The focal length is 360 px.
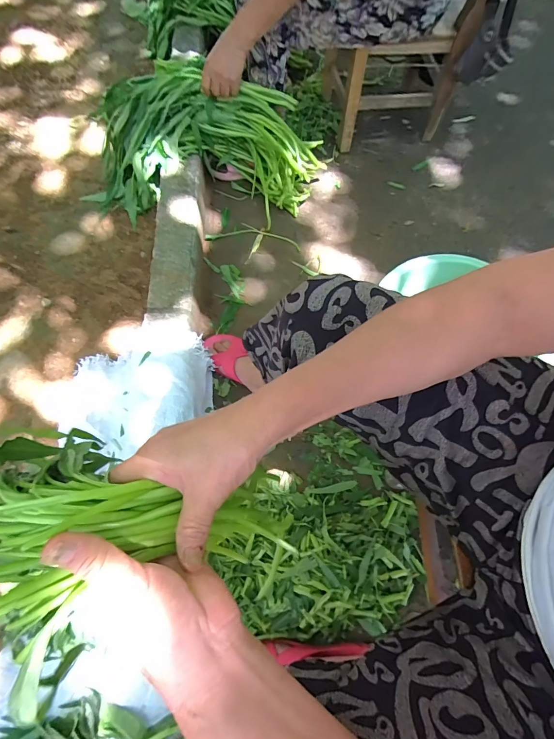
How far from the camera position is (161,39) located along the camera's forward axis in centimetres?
127.0

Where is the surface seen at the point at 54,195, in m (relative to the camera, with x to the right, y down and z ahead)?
(-0.612, -0.476, 1.013)

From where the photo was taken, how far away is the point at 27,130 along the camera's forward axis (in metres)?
1.131

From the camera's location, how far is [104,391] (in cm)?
73.7

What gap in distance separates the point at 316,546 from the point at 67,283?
825mm

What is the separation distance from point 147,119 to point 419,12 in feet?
2.164

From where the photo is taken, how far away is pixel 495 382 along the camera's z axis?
1.083 ft

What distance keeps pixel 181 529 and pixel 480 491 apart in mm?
289

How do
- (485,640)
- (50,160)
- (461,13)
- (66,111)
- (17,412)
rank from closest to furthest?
(485,640) → (17,412) → (461,13) → (50,160) → (66,111)

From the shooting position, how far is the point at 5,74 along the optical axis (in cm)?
124.8

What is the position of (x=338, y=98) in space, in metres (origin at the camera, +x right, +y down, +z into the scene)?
(0.205, -0.895, 1.247)

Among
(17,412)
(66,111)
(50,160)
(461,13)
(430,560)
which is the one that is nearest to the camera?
(430,560)

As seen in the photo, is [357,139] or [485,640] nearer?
[485,640]

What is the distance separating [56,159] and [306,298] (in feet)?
3.708

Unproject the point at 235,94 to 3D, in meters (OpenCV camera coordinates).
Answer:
(-0.099, -0.660, 0.902)

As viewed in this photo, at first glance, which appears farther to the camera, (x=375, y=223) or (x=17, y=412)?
(x=375, y=223)

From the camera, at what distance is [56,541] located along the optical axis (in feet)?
0.639

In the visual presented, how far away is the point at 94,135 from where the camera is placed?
1.128 meters

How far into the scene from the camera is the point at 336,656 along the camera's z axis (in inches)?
21.64

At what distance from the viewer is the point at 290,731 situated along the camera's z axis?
0.183 m

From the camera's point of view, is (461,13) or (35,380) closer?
(35,380)

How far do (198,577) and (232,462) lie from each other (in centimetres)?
7.9

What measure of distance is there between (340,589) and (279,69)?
3.892 ft
